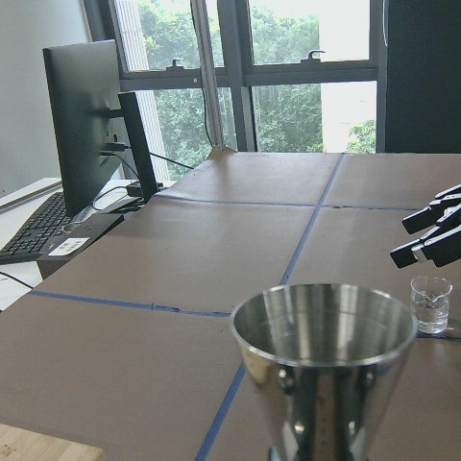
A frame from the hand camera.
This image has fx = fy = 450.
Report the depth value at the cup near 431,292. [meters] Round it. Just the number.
0.59
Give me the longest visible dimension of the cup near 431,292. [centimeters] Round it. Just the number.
7
